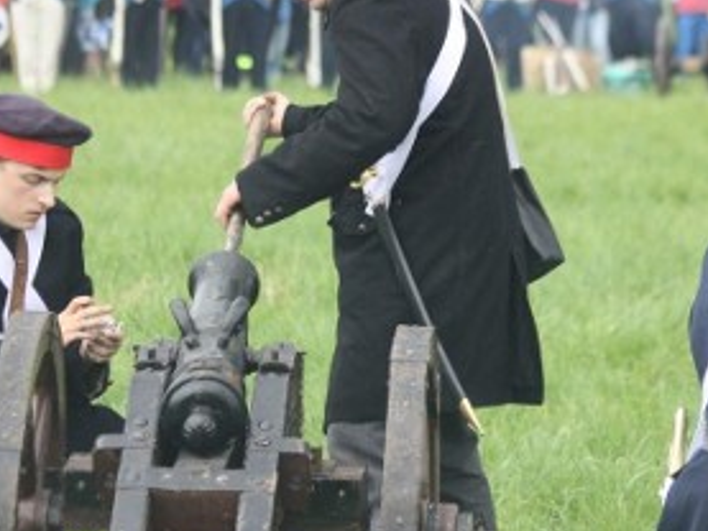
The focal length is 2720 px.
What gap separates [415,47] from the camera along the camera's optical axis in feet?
21.6

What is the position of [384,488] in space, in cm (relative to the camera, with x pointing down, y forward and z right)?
(48, 586, 7)

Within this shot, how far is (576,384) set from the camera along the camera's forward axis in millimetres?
9955

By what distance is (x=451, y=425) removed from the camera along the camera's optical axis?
686cm

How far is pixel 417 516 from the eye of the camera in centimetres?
583

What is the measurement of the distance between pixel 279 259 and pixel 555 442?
4.06 metres

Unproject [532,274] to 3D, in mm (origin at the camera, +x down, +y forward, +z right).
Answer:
(23, 6990, 460)

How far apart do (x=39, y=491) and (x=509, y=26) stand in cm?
2139

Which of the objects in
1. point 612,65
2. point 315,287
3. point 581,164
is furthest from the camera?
point 612,65

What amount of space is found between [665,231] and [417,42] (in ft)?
24.4

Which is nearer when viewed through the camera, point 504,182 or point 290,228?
point 504,182

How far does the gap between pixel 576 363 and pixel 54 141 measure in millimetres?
4344

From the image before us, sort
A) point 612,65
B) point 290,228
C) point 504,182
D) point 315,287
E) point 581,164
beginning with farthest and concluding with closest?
point 612,65 → point 581,164 → point 290,228 → point 315,287 → point 504,182

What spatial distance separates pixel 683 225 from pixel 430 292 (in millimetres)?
7587

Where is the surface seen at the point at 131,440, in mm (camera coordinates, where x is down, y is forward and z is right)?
(373, 5809, -474)

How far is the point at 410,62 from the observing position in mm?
6546

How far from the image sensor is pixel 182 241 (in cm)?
1266

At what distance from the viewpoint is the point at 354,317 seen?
681cm

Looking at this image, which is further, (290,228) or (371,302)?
(290,228)

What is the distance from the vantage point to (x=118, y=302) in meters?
11.1

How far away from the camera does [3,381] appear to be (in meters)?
5.82

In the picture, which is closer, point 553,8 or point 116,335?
point 116,335

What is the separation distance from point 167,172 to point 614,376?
231 inches
